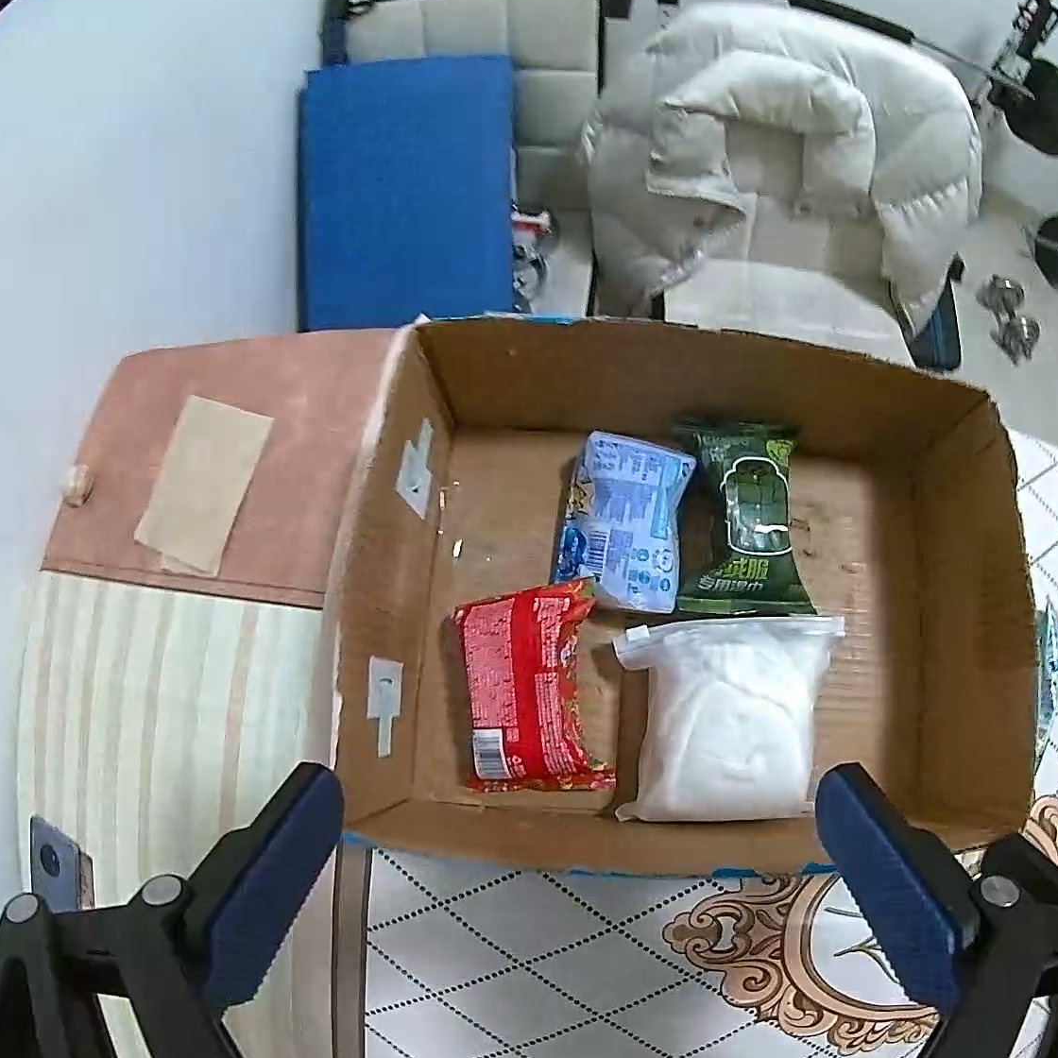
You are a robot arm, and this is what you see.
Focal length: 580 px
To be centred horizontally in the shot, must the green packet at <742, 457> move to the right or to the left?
left
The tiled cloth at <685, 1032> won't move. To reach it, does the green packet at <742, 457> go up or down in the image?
down
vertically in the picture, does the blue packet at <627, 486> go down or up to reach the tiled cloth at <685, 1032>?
down
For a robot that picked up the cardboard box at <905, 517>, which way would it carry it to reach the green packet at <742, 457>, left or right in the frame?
left
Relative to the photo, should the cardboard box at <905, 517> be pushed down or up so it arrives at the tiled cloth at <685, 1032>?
down
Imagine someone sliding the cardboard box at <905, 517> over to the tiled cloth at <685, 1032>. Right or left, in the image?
left
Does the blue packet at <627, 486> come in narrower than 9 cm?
Yes.
